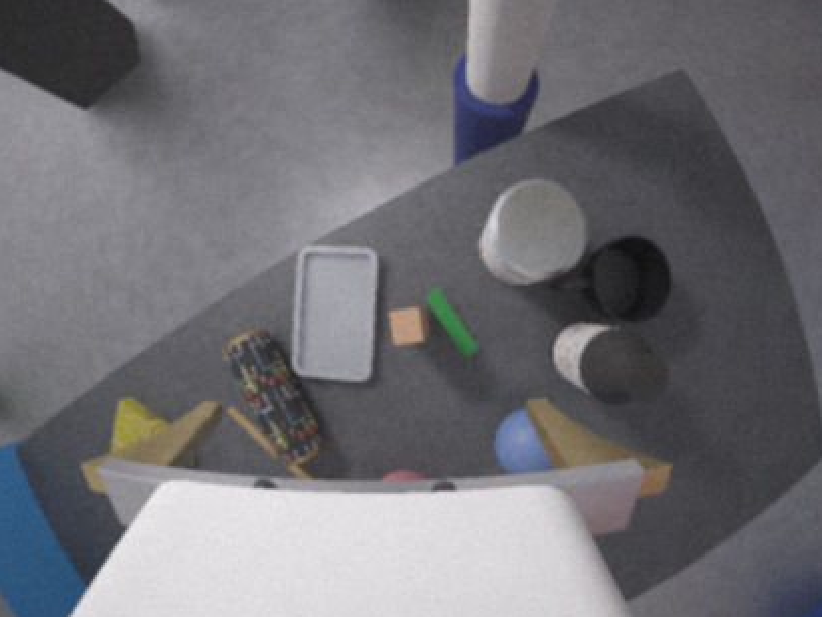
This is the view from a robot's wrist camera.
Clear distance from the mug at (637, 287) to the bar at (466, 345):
9 centimetres
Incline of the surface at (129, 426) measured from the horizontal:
1°
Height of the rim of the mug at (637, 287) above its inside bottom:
6 centimetres
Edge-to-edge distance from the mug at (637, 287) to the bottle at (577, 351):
1 centimetre
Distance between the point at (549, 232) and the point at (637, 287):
16 centimetres
